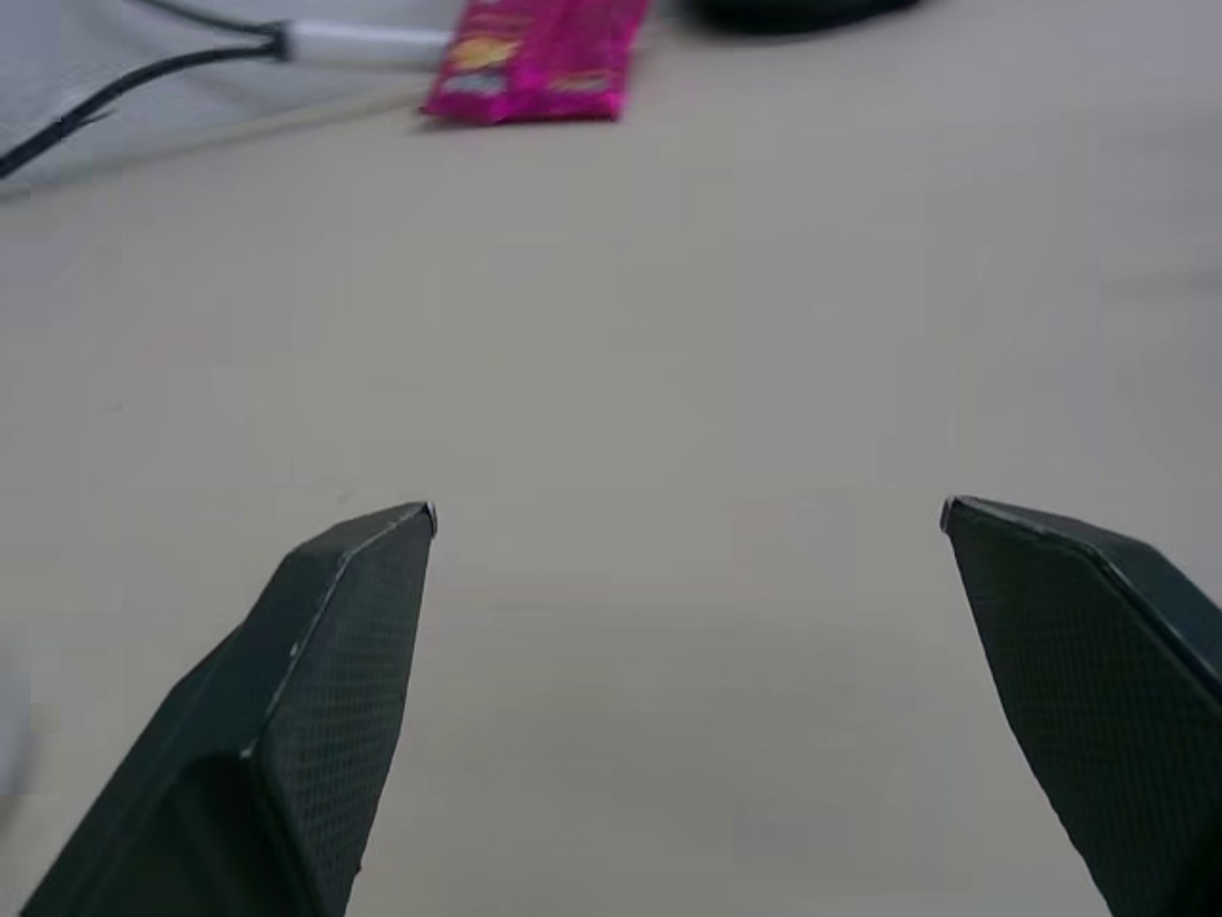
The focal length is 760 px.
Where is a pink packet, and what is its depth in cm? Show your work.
Position in the image: (524, 58)
Opposite edges: (443, 62), (627, 62)
Apparent size = 627 - 443 = 184 px
Actual size: about 13.4 cm
Depth = focal length * actual size / apparent size = 760 * 13.4 / 184 = 55.3 cm
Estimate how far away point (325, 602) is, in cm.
6.7
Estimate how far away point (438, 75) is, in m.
0.543
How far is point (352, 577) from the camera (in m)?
0.073
